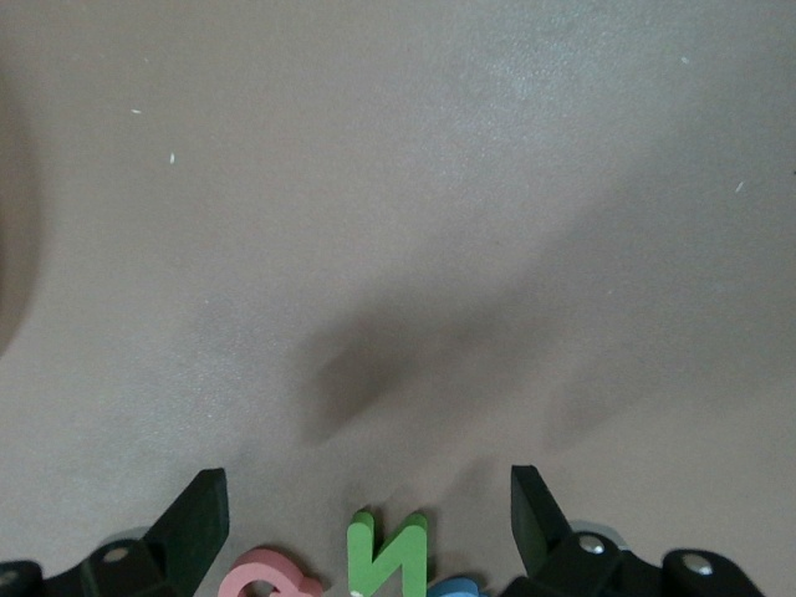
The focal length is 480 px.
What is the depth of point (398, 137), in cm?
16.5
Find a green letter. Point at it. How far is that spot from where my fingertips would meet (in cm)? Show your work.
Where the fingertips would meet: pixel (369, 475), depth ≈ 16.4 cm
Green letter: pixel (404, 550), depth ≈ 18.0 cm
Forward = object depth - fingertip depth = 18.0 - 16.4 = 1.6 cm
Right of the fingertips ≈ 1.2 cm
Down from the fingertips ≈ 3.4 cm
Total distance = √(forward² + right² + down²) = √(1.6² + 1.2² + 3.4²) = 3.9 cm
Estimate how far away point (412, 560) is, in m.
0.180
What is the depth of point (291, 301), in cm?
17.6
